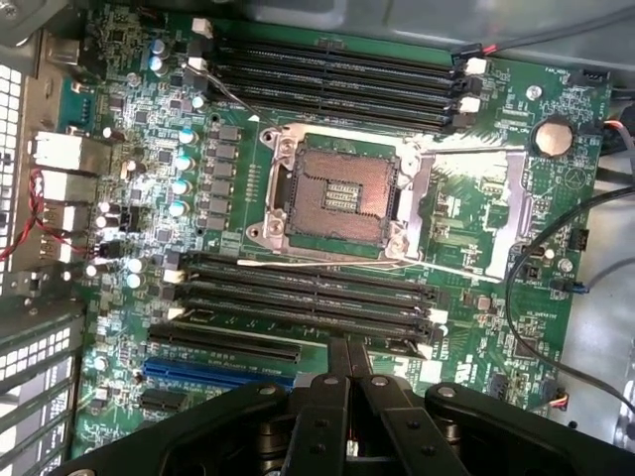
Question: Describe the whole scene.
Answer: A green computer motherboard sits inside an open metal case, with an exposed CPU socket in the middle and banks of black memory slots on either side of it. Black and red cables run around the edges, and a dark gripper reaches in from the bottom of the view.

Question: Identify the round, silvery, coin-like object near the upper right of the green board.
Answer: It is a coin cell battery.

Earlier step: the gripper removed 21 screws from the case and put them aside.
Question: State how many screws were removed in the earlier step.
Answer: 21 screws were removed in the earlier step.

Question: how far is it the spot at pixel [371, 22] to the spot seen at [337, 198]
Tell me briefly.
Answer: Approximately 9.6 cm.

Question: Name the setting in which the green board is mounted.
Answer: Inside an open metal computer case.

